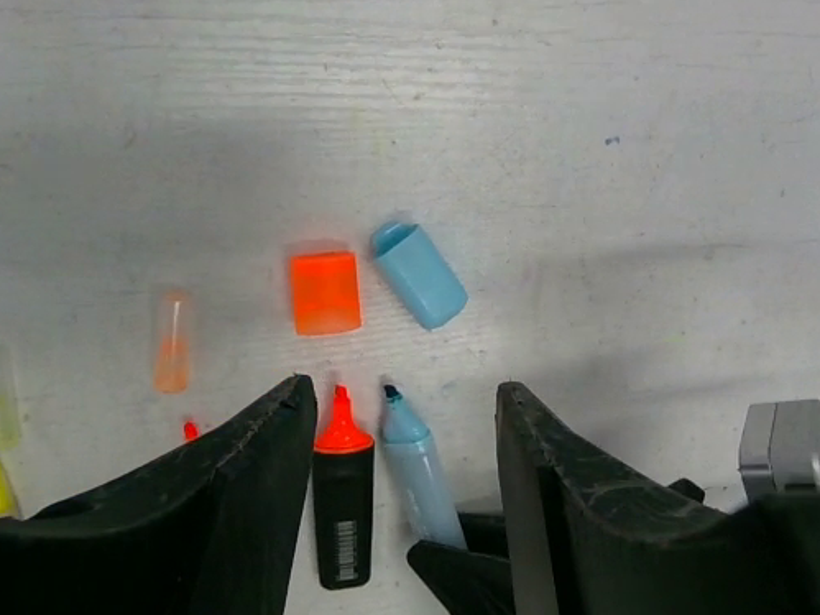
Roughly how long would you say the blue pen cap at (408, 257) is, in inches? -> 1.8 inches
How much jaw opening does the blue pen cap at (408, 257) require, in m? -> 0.023 meters
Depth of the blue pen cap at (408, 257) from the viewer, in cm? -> 25.6 centimeters
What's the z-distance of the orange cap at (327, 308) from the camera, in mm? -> 259 millimeters
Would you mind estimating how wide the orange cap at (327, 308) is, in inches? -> 1.0 inches
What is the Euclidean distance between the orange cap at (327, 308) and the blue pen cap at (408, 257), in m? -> 0.038 meters
